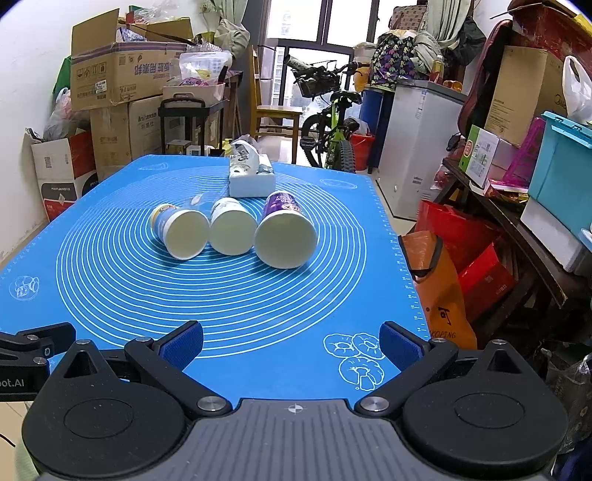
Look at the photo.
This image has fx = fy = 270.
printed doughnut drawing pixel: (354, 355)
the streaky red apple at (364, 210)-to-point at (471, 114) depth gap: streaky red apple not visible
